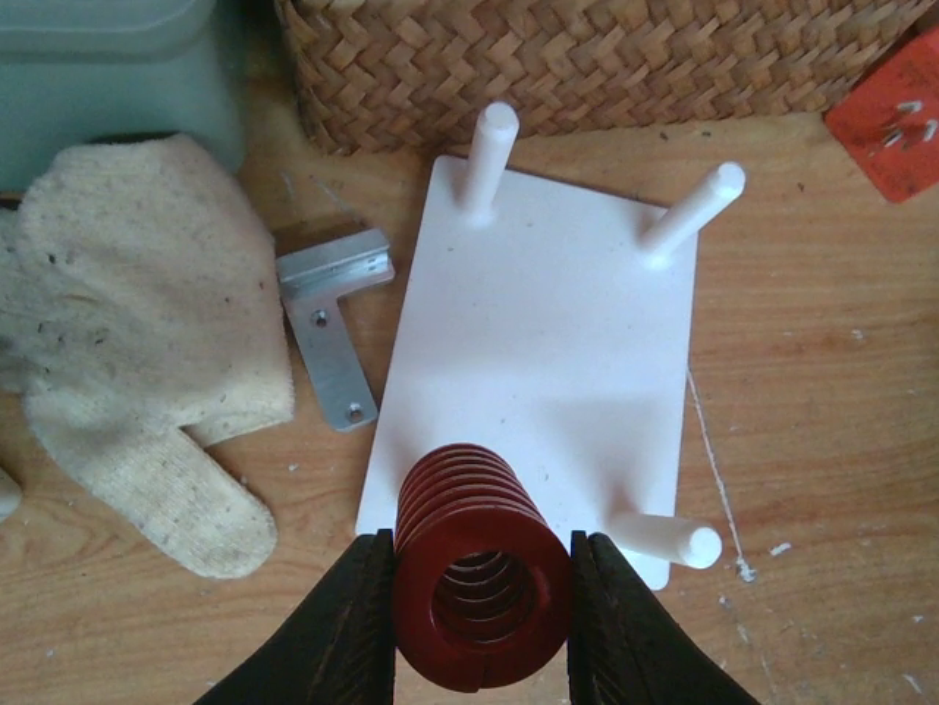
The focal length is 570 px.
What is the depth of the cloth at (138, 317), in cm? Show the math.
Physical size ~ 13.0 cm
Edge pixels: (119, 145), (165, 551)
Size in pixels = sqrt((165 - 119)**2 + (551 - 145)**2) = 409 px
Distance from the camera = focal length * physical size / size in pixels = 570 * 13.0 / 409 = 18.1 cm
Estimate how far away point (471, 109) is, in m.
0.230
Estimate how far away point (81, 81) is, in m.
0.157
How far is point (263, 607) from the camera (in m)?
0.208
